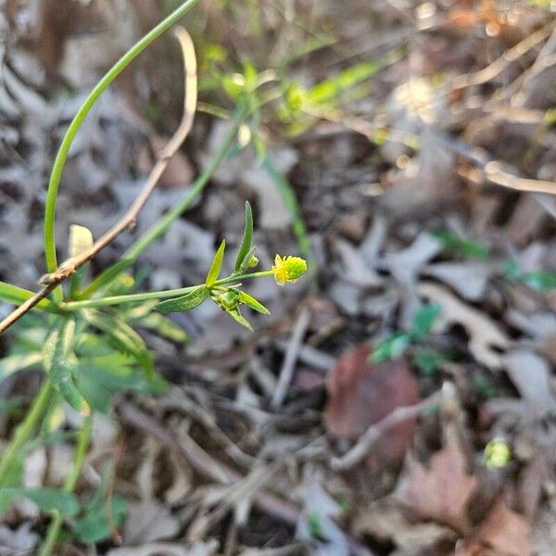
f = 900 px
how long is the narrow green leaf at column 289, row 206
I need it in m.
0.061

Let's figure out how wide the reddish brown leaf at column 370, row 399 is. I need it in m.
0.054

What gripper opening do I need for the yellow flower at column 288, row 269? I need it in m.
0.009

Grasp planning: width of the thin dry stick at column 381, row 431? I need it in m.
0.006

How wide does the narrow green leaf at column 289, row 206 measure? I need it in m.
0.006

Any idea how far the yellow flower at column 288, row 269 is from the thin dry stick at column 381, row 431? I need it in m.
0.143

